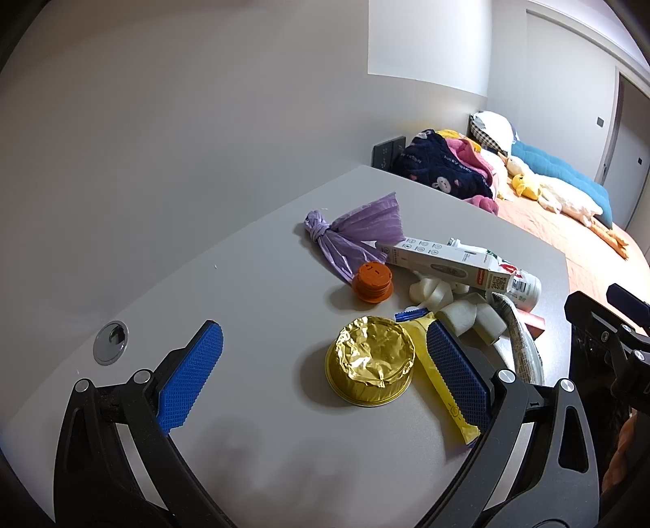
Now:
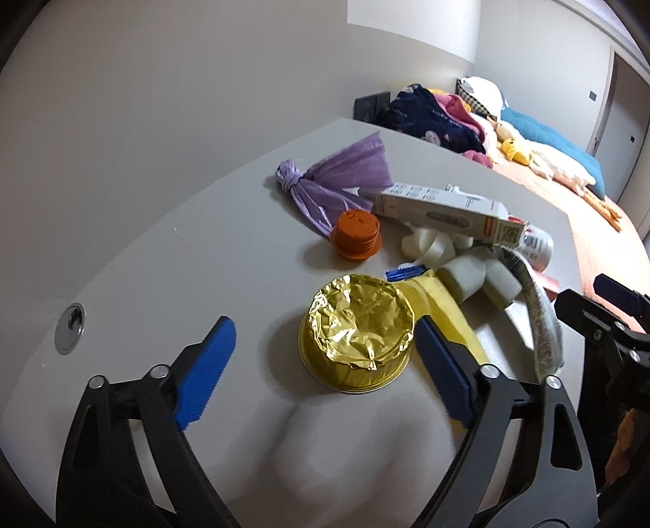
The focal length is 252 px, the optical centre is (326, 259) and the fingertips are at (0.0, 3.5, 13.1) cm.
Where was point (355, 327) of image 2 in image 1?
[370, 355]
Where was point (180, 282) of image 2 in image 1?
[220, 313]
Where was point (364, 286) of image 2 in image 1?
[377, 326]
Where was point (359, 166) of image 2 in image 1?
[377, 223]
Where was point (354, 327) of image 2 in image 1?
[369, 356]
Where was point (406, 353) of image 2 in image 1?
[408, 376]
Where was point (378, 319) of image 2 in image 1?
[388, 350]
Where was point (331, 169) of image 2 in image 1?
[353, 223]
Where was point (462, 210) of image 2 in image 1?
[459, 263]
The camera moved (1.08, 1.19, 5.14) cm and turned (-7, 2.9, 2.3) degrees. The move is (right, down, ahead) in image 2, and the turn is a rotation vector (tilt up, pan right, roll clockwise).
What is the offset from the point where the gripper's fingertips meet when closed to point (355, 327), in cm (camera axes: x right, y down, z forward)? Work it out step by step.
Match in image 1: (370, 355)
Lens distortion: small
Corrected for the turn = (370, 355) rotated by (7, -2.9, -2.3) degrees = (359, 319)
Parallax in y = 319 - 327 = -8 px, too small to triangulate
Estimated depth ≈ 14.6 cm
Right of the camera = (x - centre x) · depth / focal length = (355 - 326) · 14.6 / 252 = 1.7 cm
Down from the camera = (y - centre y) · depth / focal length = (327 - 259) · 14.6 / 252 = 3.9 cm
From the fingertips = (right, down, depth) - fingertips = (1.7, 3.9, 14.6) - (0.0, 3.5, 13.1) = (1.7, 0.4, 1.5) cm
Between the fingers? maybe
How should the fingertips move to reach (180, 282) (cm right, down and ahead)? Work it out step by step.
Match in image 1: (220, 313)
Lens distortion: too large to triangulate
Estimated depth ≈ 20.2 cm
Right of the camera ≈ -13.4 cm
Down from the camera ≈ 2.1 cm
From the fingertips = (right, down, depth) - fingertips = (-13.4, 2.1, 20.2) - (0.0, 3.5, 13.1) = (-13.4, -1.4, 7.1) cm
Between the fingers? no
